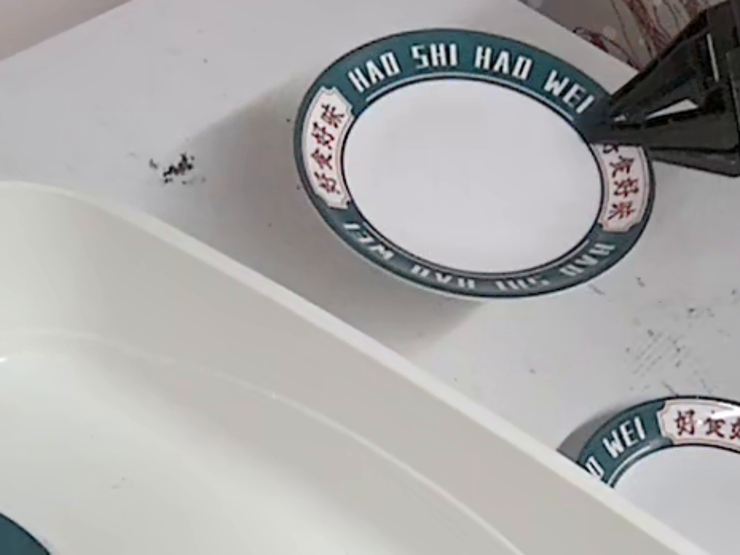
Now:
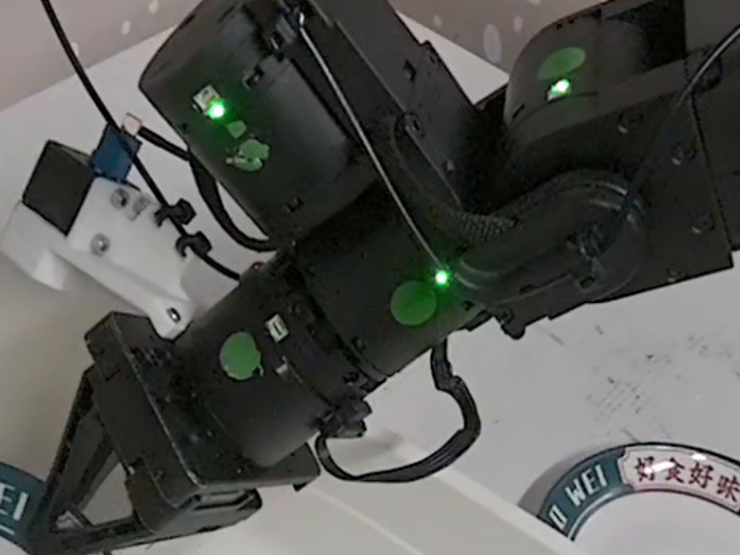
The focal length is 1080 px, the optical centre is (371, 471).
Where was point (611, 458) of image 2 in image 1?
[650, 410]
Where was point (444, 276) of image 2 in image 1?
moved
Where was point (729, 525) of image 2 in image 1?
out of view
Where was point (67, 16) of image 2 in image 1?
out of view
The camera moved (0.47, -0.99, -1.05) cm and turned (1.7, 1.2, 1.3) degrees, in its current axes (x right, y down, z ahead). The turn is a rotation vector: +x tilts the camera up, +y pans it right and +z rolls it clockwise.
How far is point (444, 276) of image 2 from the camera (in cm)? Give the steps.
In image 1: it moved, so can't triangulate
Depth by eye ≈ 33.1 cm
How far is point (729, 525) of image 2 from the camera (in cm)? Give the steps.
In image 1: out of view, so can't triangulate
Depth by eye ≈ 57.0 cm
